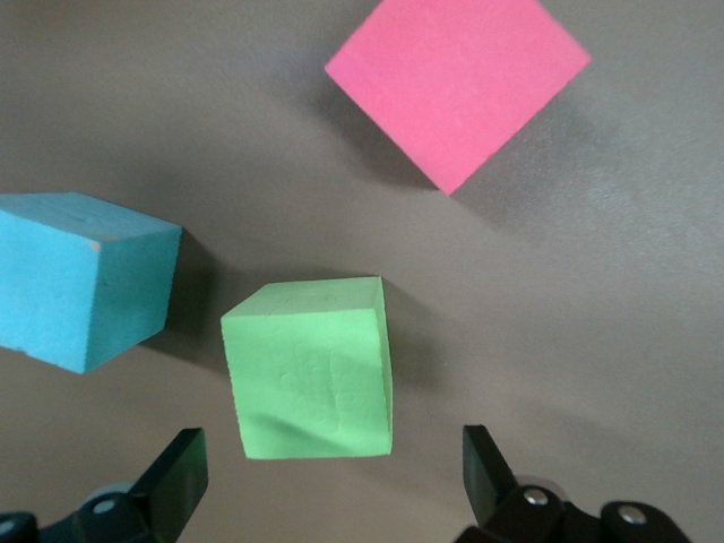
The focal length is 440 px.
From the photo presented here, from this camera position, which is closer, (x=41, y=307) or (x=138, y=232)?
(x=41, y=307)

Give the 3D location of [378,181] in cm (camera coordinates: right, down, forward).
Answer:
(0.6, -4.3, 20.4)

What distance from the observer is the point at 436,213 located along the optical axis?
8.04 inches

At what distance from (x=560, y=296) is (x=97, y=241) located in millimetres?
198

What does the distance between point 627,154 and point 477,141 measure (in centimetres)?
9.3

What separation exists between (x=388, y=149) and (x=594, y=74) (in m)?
0.093

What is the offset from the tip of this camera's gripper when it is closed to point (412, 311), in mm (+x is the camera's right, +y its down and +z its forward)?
(34, -41, 51)

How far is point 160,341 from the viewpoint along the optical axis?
0.775 ft

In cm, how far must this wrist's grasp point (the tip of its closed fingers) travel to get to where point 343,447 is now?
0.8

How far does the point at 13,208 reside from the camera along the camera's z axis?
17.1 centimetres

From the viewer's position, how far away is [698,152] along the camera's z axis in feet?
0.607

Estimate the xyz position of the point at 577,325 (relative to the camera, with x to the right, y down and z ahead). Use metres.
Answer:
(0.101, 0.025, 0.206)

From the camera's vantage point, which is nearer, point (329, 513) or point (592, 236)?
point (592, 236)

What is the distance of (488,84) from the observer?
13.5 centimetres

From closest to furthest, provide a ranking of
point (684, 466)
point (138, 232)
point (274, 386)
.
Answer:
point (274, 386) < point (138, 232) < point (684, 466)

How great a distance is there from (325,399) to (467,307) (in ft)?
0.282

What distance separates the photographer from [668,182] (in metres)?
0.189

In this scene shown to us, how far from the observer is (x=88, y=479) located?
261mm

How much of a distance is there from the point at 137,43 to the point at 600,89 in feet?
0.694

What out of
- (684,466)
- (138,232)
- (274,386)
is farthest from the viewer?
(684,466)

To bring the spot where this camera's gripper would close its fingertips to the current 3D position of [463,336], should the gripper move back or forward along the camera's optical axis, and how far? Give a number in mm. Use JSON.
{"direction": "forward", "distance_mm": 51}

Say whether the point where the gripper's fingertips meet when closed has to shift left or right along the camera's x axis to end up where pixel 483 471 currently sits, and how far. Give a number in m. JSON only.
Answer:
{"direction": "right", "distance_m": 0.044}

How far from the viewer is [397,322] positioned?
217 mm

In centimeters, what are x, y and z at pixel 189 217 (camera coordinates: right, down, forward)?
(-8.8, -2.8, 22.0)

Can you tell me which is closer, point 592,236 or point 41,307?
point 41,307

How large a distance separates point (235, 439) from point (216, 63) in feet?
0.638

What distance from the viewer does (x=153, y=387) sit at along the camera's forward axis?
0.243 m
